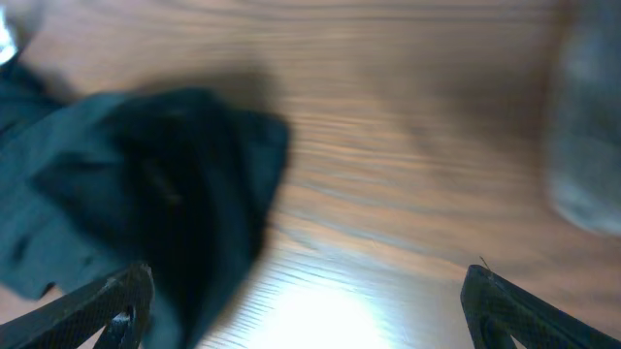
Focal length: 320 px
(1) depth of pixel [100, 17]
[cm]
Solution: The depth is 37.4 centimeters.
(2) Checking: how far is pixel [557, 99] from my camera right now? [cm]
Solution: The depth is 20.7 centimeters.
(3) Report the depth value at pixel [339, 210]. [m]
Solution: 0.248 meters.
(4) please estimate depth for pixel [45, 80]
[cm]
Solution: It's about 39.6 centimeters away.
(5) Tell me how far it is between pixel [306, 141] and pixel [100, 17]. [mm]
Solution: The distance is about 314 millimeters.
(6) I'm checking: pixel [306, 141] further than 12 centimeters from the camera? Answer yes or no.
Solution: yes
